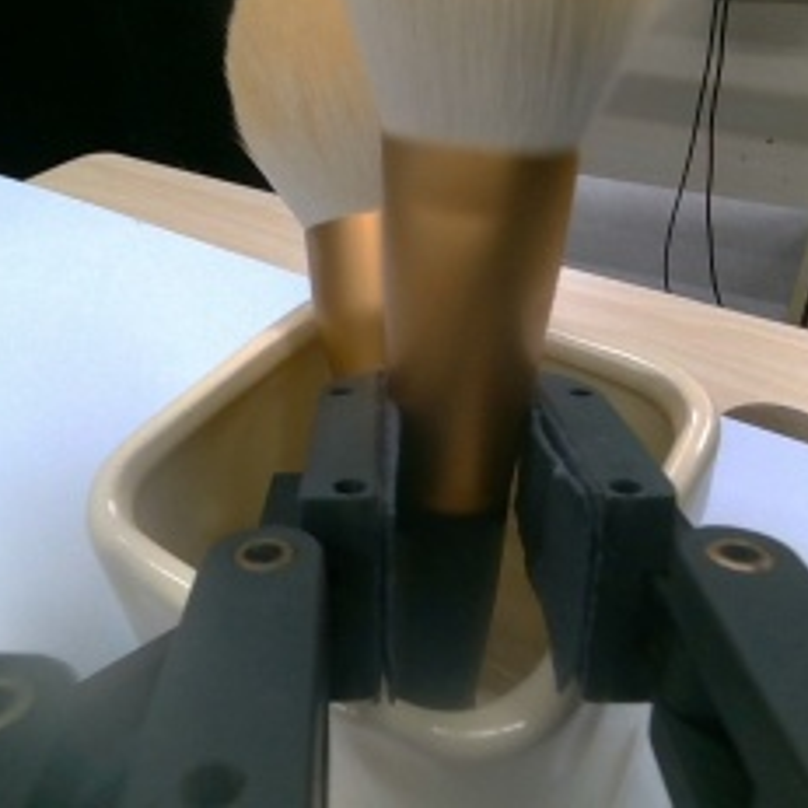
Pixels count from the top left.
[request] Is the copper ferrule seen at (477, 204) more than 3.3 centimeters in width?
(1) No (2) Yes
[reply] (1) No
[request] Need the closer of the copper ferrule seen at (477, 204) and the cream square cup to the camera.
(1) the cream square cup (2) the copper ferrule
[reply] (2) the copper ferrule
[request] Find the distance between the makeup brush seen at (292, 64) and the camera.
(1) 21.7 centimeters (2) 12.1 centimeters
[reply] (2) 12.1 centimeters
